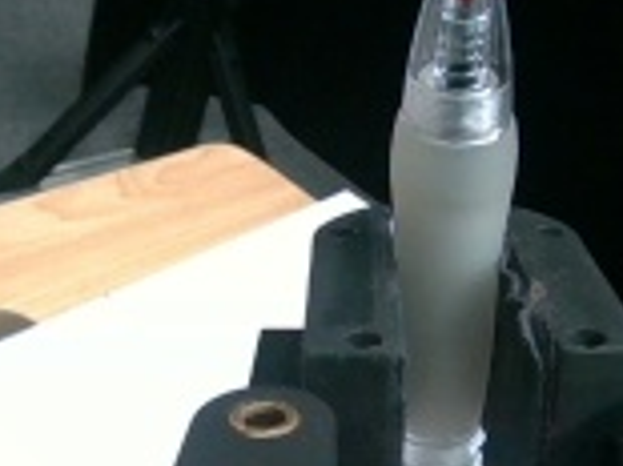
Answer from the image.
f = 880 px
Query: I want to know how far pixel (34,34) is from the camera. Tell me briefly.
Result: Looks like 199.2 cm.
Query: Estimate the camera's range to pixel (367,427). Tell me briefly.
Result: Somewhere near 7.7 cm.
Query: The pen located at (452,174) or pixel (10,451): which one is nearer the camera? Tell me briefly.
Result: Looks like the pen located at (452,174).
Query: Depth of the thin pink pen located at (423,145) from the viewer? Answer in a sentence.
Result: I can't find the thin pink pen in this picture.
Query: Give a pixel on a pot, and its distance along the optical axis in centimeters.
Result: I can't see the pot here.
